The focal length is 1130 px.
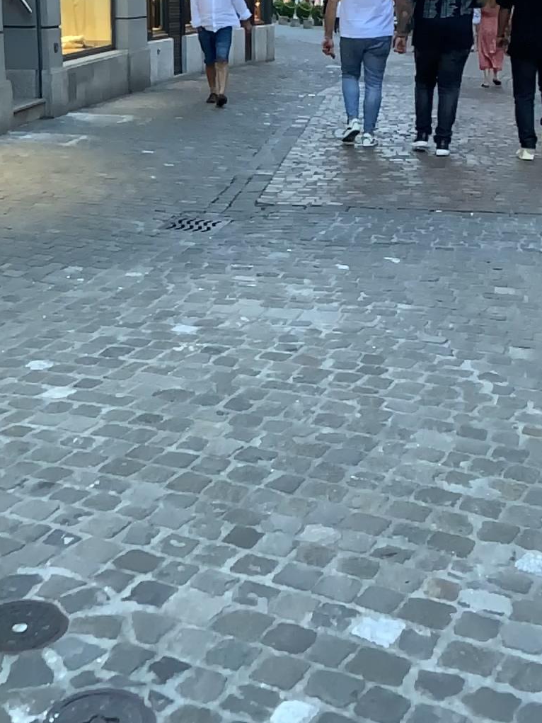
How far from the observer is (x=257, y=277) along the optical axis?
4.73 meters

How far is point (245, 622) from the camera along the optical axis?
228cm

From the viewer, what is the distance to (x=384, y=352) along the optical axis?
12.7ft

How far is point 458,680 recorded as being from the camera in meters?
2.10

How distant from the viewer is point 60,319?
13.8ft

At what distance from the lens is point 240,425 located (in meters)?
3.25

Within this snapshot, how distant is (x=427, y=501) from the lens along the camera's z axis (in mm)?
2811

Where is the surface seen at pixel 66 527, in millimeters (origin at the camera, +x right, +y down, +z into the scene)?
(-466, 372, 2653)

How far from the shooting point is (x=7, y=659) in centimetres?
216

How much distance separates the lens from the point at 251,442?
314cm
